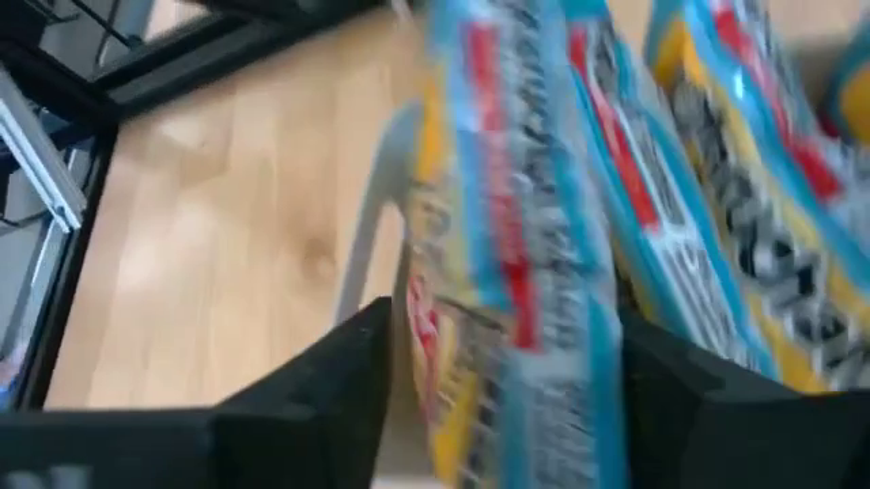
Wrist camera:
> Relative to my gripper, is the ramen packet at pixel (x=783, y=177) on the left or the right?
right
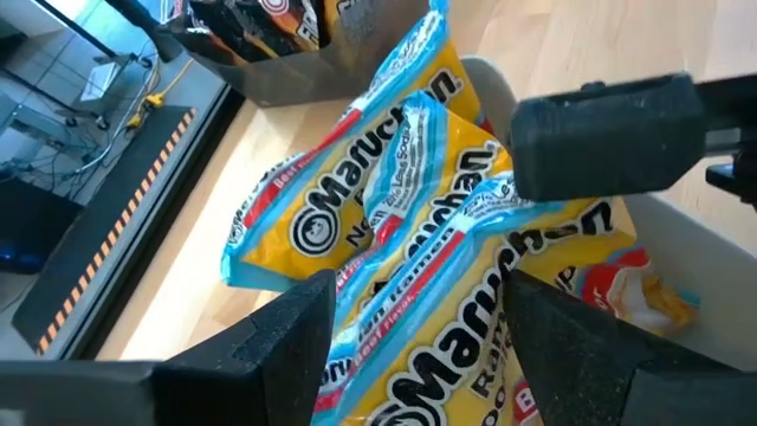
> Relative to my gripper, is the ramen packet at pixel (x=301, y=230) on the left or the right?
left
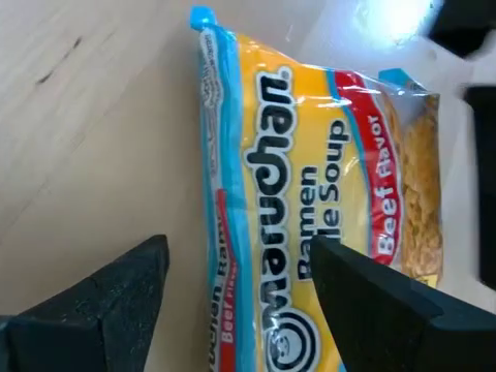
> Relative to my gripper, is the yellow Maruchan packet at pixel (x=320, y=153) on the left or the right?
right
